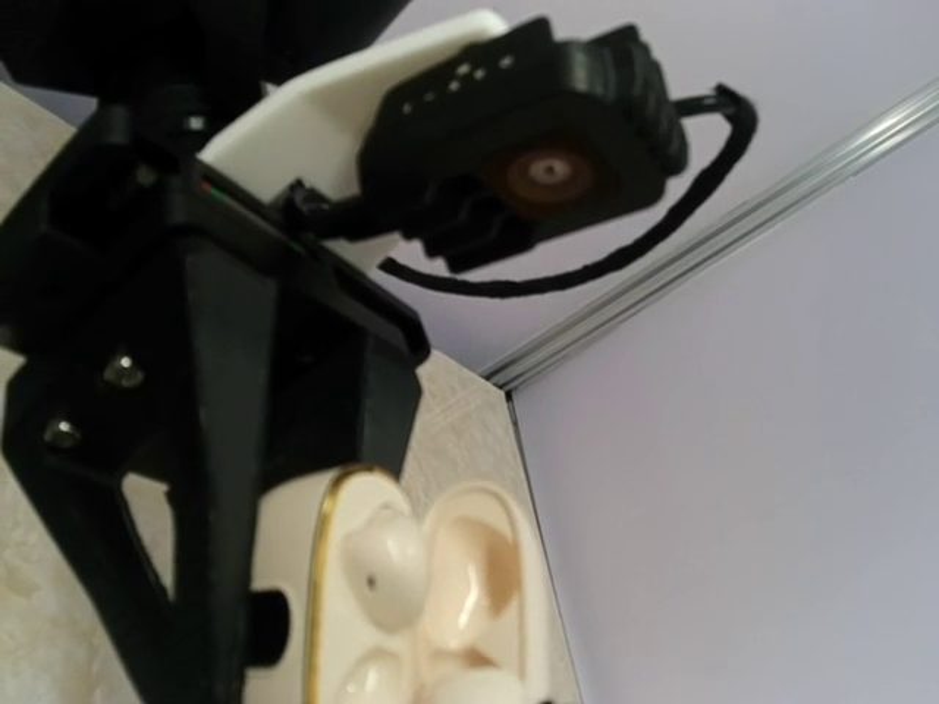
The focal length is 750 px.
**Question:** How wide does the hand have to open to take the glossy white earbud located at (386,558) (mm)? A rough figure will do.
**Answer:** 12 millimeters.

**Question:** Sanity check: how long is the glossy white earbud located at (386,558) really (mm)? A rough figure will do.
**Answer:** 16 millimeters.

